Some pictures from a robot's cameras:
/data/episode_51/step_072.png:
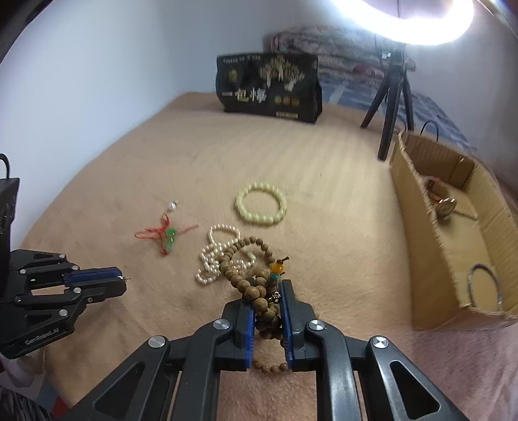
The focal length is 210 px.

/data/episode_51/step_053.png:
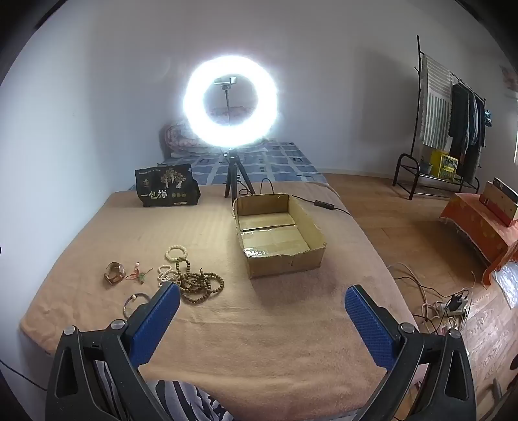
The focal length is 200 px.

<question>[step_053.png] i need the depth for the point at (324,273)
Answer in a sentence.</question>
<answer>The camera is 407 mm from the point at (324,273).</answer>
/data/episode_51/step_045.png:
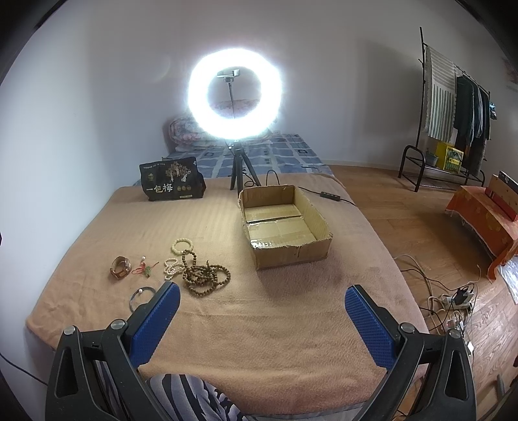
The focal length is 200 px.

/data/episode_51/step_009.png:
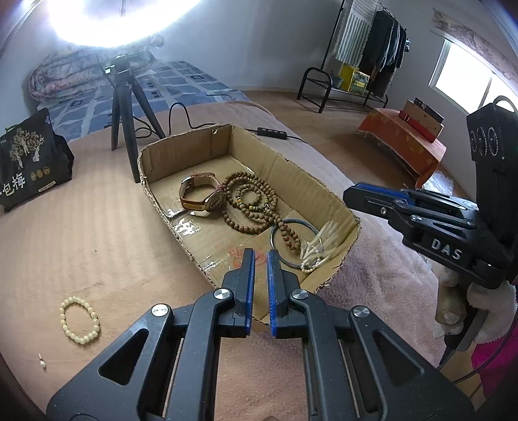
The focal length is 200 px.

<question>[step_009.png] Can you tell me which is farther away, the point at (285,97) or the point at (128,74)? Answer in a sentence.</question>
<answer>The point at (285,97) is deeper.</answer>
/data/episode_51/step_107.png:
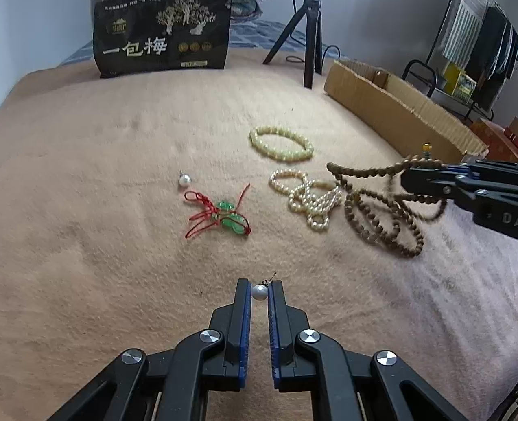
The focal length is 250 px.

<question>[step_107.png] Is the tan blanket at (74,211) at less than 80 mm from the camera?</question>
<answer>no</answer>
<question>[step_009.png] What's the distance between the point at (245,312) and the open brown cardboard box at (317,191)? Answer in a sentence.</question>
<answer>They're about 206 mm apart.</answer>
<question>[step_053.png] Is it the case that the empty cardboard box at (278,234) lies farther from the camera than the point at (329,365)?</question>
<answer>yes</answer>
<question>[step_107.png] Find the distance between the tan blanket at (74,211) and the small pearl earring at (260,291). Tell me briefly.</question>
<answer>About 153 mm.</answer>
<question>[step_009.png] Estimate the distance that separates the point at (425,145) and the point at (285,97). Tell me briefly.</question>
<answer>Straight line: 1313 mm.</answer>
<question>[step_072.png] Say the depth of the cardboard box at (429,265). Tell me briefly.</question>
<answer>118 mm or so.</answer>
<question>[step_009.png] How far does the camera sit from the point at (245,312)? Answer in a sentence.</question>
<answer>I'd say 71 mm.</answer>
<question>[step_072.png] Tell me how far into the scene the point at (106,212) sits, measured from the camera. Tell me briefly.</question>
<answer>Roughly 253 mm.</answer>
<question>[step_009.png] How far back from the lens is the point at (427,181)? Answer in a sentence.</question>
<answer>The point at (427,181) sits about 1057 mm away.</answer>
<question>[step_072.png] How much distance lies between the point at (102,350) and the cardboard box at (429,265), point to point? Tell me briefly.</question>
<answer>Somewhere around 297 mm.</answer>
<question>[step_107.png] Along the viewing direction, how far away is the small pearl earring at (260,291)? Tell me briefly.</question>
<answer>Estimated at 136 mm.</answer>
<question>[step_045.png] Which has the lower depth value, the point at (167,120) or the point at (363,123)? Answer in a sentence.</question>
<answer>It looks like the point at (167,120) is nearer.</answer>
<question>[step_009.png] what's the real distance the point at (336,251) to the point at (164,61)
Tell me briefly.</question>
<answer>Close to 1584 mm.</answer>
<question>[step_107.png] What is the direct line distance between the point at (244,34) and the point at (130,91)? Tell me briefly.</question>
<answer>Straight line: 683 mm.</answer>
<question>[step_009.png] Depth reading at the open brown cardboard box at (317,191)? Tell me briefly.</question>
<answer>Roughly 251 mm from the viewpoint.</answer>
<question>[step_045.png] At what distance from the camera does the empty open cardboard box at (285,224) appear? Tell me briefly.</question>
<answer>521 mm.</answer>
